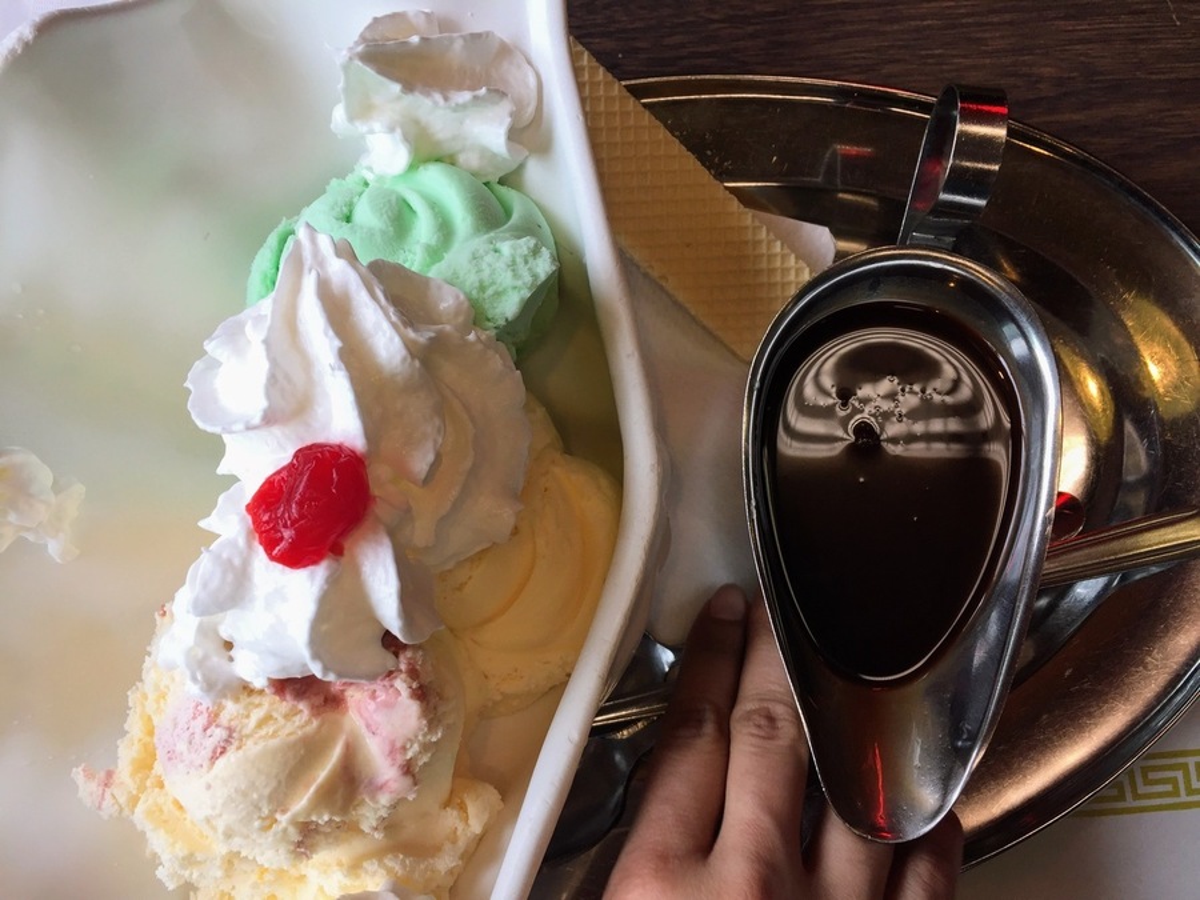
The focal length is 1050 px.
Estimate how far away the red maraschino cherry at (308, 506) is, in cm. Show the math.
Edge pixels: (246, 506), (370, 506)
Real span ≈ 2.1 cm
Apparent span = 370 − 246 = 124 px
Depth = focal length × real span ÷ apparent span = 1050 × 2.1 ÷ 124 = 17.8 cm
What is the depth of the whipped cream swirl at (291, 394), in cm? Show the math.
Edge pixels: (326, 234), (326, 680)
Real span ≈ 8.0 cm
Apparent span = 680 − 234 = 446 px
Depth = focal length × real span ÷ apparent span = 1050 × 8.0 ÷ 446 = 18.8 cm
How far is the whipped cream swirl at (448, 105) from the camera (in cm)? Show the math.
Edge pixels: (335, 107), (538, 105)
Real span ≈ 4.0 cm
Apparent span = √((538 − 335)² + (107 − 105)²) = 203 px
Depth = focal length × real span ÷ apparent span = 1050 × 4.0 ÷ 203 = 20.7 cm
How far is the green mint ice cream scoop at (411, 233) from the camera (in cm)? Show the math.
Edge pixels: (263, 243), (556, 301)
Real span ≈ 6.1 cm
Apparent span = √((556 − 263)² + (301 − 243)²) = 299 px
Depth = focal length × real span ÷ apparent span = 1050 × 6.1 ÷ 299 = 21.4 cm
